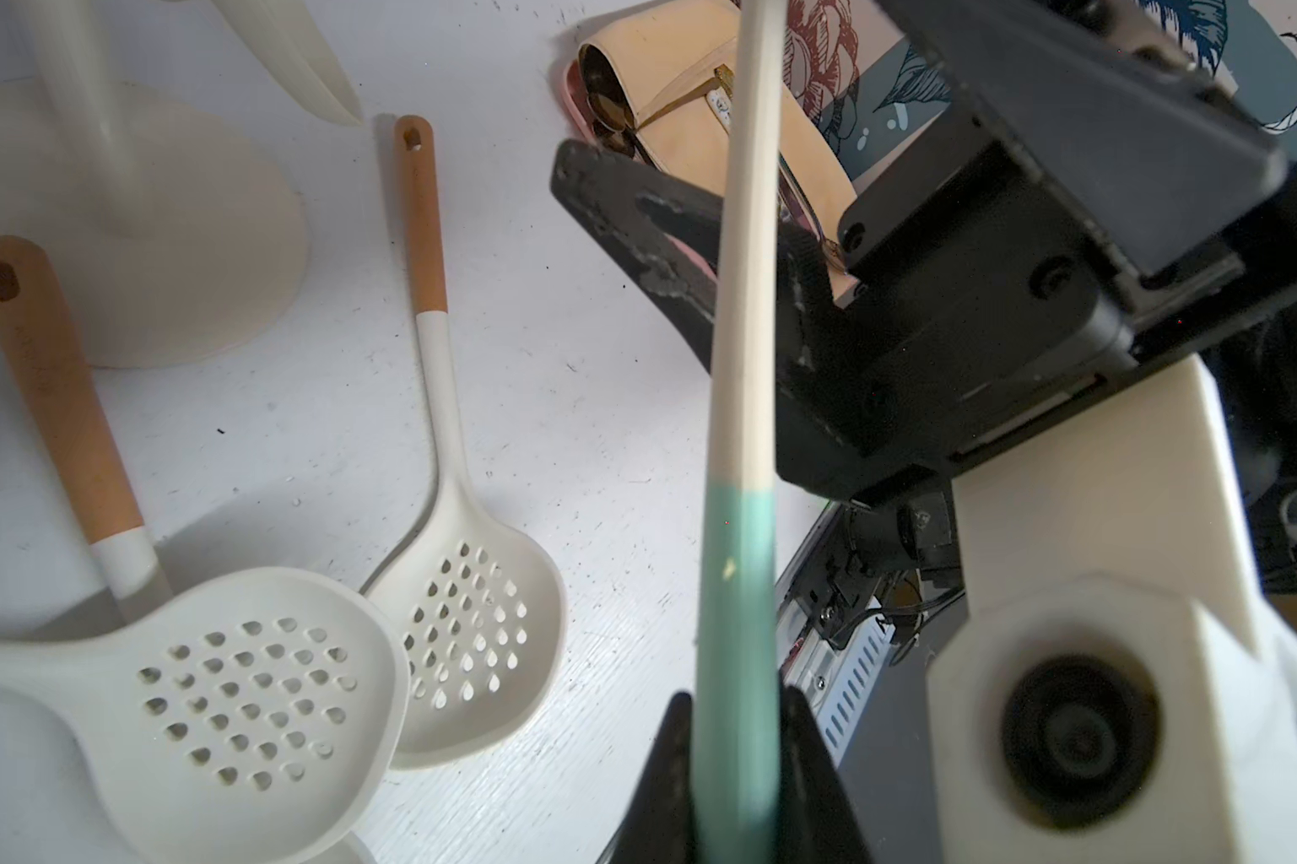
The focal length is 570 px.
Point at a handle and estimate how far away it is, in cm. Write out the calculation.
Location: (412, 132)
Edges: (412, 115), (428, 310)
Size in the image = sqrt((428 - 412)^2 + (310 - 115)^2) = 196 px
Actual size: about 12.0 cm
Depth = focal length * actual size / size in the image = 570 * 12.0 / 196 = 34.9 cm
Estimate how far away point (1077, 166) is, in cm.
8.3
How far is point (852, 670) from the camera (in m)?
0.49
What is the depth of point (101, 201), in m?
0.27
